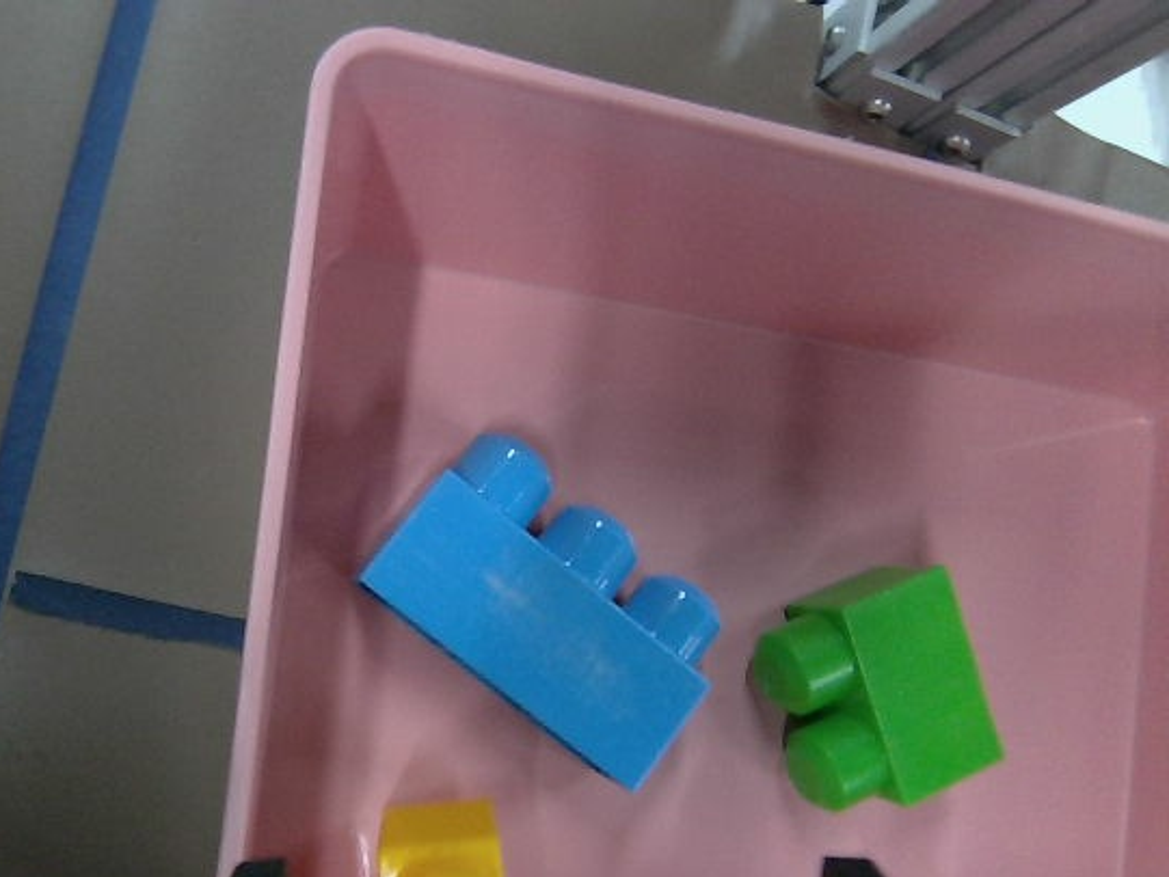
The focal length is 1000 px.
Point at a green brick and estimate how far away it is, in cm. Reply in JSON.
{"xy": [874, 675], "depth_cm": 28.9}
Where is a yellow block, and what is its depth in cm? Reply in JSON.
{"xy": [441, 847], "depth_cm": 25.1}
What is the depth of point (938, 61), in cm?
29.9
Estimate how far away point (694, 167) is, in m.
0.224
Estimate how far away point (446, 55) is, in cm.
19.3
